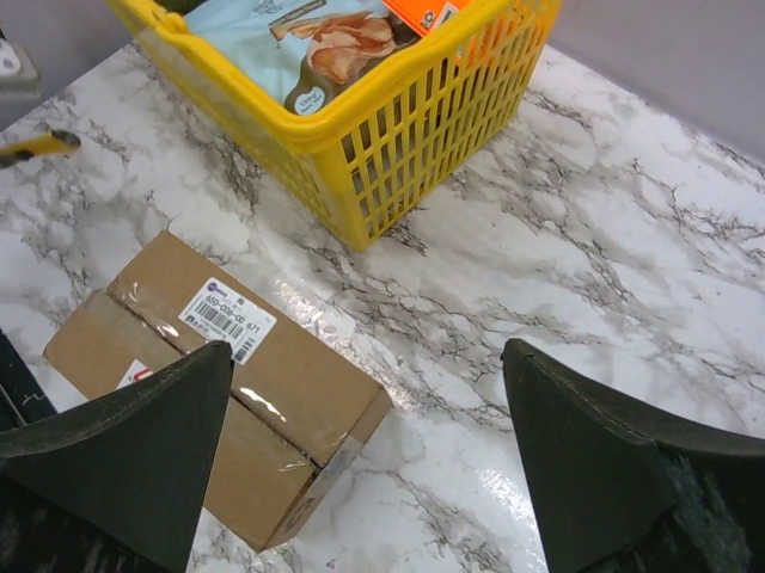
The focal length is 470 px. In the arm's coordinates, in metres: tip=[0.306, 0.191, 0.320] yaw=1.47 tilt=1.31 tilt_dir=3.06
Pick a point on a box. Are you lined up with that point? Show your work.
Box: at (304, 412)
Going straight down, the gripper lands at: (405, 451)
Gap right in the image ≈ -0.071 m
Gap up in the image ≈ 0.019 m
Image right, in the arm's axes = (cos(yaw), sin(yaw)) = (cos(1.47), sin(1.47)) = (0.101, 0.995)
Image up, in the arm's axes = (-sin(yaw), cos(yaw)) = (-0.995, 0.101)
Move = gap right × image right + gap up × image up = -0.071 × (0.101, 0.995) + 0.019 × (-0.995, 0.101) = (-0.026, -0.069) m
Goal = tip + move = (0.306, 0.191) + (-0.026, -0.069) = (0.280, 0.122) m
Length of the move = √((-0.026)² + (-0.069)²) = 0.074 m
Lined up (within 0.02 m)? 0.074 ≥ 0.02, so no
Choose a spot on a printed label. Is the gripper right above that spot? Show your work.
Printed label: at (219, 313)
Going straight down, the gripper lands at: (405, 451)
Gap right in the image ≈ -0.149 m
Gap up in the image ≈ 0.102 m
Image right, in the arm's axes = (cos(yaw), sin(yaw)) = (cos(1.47), sin(1.47)) = (0.101, 0.995)
Image up, in the arm's axes = (-sin(yaw), cos(yaw)) = (-0.995, 0.101)
Move = gap right × image right + gap up × image up = -0.149 × (0.101, 0.995) + 0.102 × (-0.995, 0.101) = (-0.117, -0.138) m
Goal = tip + move = (0.306, 0.191) + (-0.117, -0.138) = (0.189, 0.053) m
Length of the move = √((-0.117)² + (-0.138)²) = 0.181 m
Lined up (within 0.02 m)? 0.181 ≥ 0.02, so no
